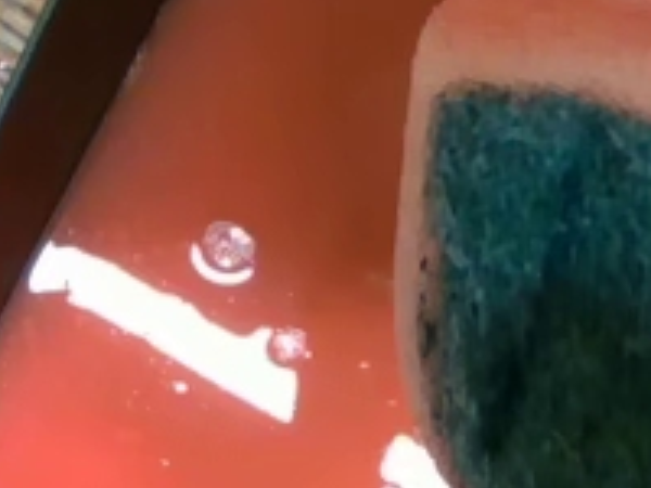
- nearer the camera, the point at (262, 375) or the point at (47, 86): the point at (47, 86)
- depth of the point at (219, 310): 23 centimetres
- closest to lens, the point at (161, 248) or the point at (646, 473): the point at (646, 473)
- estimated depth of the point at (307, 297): 22 centimetres
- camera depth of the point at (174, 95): 21 centimetres
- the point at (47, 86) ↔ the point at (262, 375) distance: 8 centimetres
